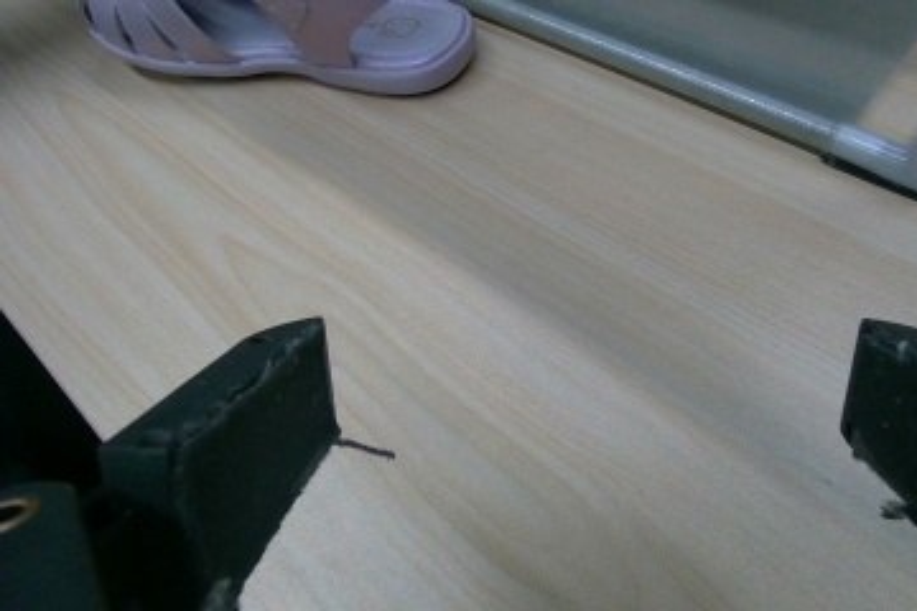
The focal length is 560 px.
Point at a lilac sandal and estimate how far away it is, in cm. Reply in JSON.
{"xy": [390, 47], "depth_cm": 22.2}
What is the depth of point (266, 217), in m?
0.20
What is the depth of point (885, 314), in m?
0.16
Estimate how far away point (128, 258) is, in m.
0.20
